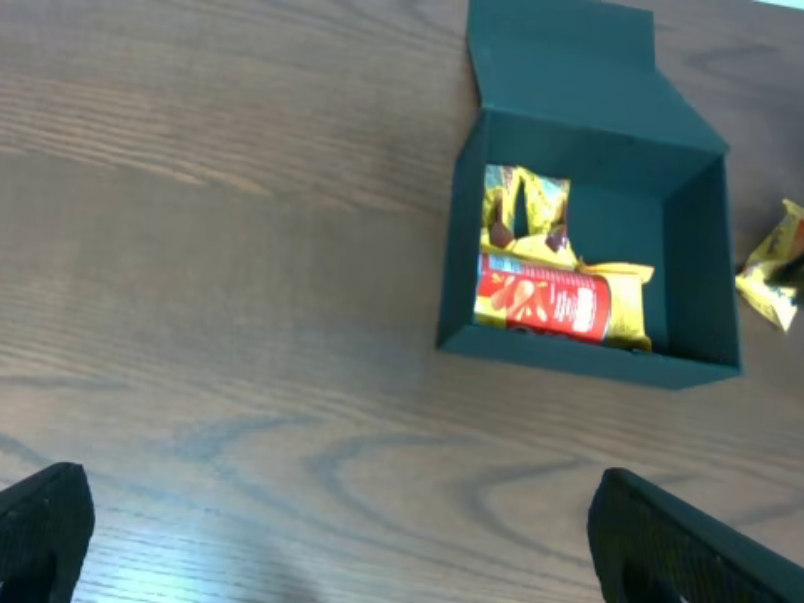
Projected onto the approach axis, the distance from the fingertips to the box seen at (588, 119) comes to 37.6 cm.
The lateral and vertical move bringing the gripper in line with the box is 19.8 cm right and 1.4 cm up.
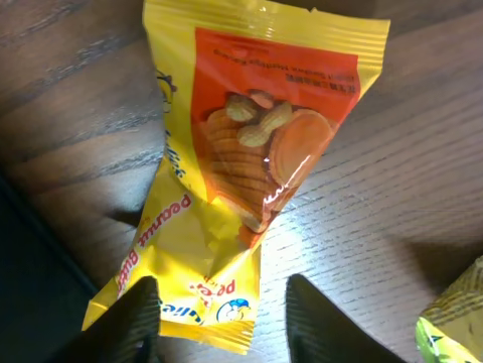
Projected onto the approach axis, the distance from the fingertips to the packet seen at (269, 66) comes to 1.1 cm.
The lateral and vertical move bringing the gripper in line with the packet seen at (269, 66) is 1.2 cm right and 6.3 cm up.
